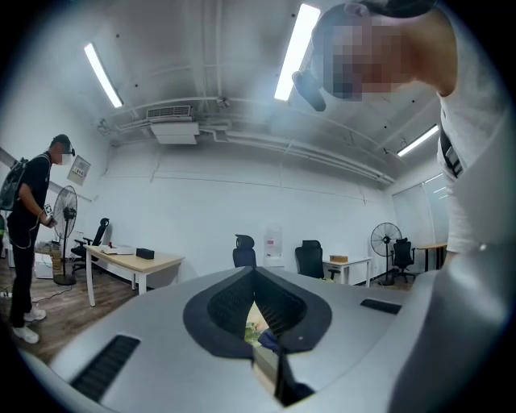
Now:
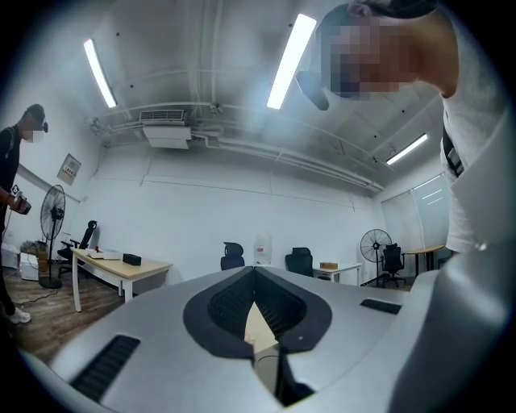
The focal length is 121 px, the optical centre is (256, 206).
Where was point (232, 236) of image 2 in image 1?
[243, 228]
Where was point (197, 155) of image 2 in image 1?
[206, 149]
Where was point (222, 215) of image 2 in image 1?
[233, 209]
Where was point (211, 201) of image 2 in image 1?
[221, 194]
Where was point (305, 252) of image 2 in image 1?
[315, 244]
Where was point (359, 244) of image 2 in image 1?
[370, 238]
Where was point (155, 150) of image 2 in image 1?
[163, 146]
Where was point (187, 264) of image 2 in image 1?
[199, 256]
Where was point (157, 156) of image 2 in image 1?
[166, 152]
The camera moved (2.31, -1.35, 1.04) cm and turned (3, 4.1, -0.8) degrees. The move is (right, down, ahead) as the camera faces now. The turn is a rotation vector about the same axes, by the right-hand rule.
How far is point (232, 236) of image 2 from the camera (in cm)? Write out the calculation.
In image 1: (243, 228)
Lens distortion: small
Without the rotation = (243, 228) rotated by (-3, -4.1, 0.8) degrees = (234, 235)
Parallax in x = 234 - 232 = 2 px, too small to triangulate
Estimated depth ≈ 198.3 cm
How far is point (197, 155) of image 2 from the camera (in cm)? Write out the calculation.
In image 1: (206, 149)
Lens distortion: too large to triangulate
Estimated depth ≈ 236.9 cm
